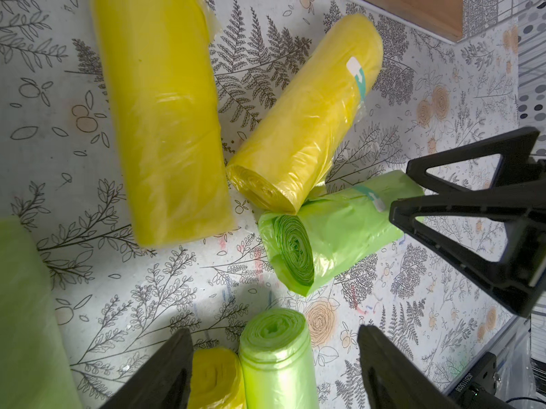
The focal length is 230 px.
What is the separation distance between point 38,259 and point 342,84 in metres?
0.178

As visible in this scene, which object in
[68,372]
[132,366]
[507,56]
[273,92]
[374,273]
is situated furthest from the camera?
[507,56]

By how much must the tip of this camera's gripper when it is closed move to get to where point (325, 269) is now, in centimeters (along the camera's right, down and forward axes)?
(3.1, -1.4, 4.4)

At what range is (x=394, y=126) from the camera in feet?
0.811

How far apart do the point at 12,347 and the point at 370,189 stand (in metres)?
0.203

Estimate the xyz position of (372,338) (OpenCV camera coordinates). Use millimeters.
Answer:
(36, 46, 83)

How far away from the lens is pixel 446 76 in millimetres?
295

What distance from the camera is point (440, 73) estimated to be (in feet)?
0.940

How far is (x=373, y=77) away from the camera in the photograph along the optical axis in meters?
0.162

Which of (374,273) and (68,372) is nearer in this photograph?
(68,372)

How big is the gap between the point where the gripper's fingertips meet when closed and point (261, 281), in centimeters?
8.2

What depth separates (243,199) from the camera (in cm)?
16.6

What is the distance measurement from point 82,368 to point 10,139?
0.114 metres

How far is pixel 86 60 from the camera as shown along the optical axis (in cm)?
12.0

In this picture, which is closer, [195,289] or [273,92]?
[195,289]

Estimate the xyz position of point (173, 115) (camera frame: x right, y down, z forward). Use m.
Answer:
(-0.044, -0.037, 0.102)

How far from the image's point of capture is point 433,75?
0.919ft

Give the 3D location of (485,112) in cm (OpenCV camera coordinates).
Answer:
(32.7, -13.3, 35.6)

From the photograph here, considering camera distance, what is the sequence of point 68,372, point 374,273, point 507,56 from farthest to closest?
point 507,56 > point 374,273 > point 68,372

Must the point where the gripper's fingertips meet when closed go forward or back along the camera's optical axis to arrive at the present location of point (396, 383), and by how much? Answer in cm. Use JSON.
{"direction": "back", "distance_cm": 2.9}

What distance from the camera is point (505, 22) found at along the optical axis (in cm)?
37.5

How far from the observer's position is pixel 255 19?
16.5cm

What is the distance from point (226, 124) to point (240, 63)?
0.042 metres

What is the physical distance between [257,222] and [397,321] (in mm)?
212

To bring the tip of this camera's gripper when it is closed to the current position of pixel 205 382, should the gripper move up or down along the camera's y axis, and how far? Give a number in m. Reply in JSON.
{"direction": "down", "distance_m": 0.039}

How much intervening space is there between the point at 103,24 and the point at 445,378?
1.614 feet

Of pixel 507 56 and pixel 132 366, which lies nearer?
pixel 132 366
